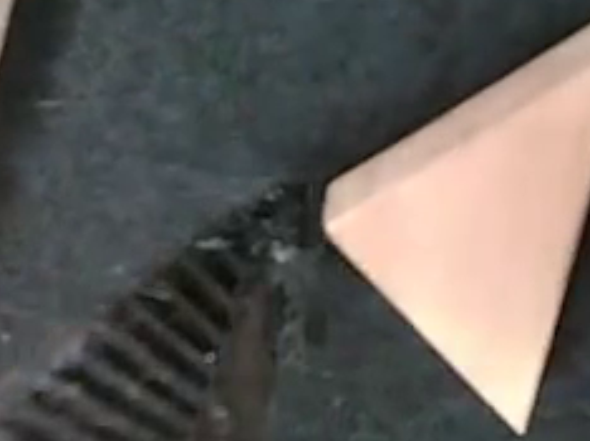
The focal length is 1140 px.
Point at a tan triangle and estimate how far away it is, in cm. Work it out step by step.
Pixel: (460, 220)
Endpoints: (361, 164), (584, 225)
Size in the image = sqrt((584 - 361)^2 + (225 - 164)^2) = 231 px
Real size ≈ 2.4 cm
Distance = focal length * real size / size in the image = 1140 * 2.4 / 231 = 11.8 cm
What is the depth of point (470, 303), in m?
0.122
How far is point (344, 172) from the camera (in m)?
0.119
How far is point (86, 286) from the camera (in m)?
0.129
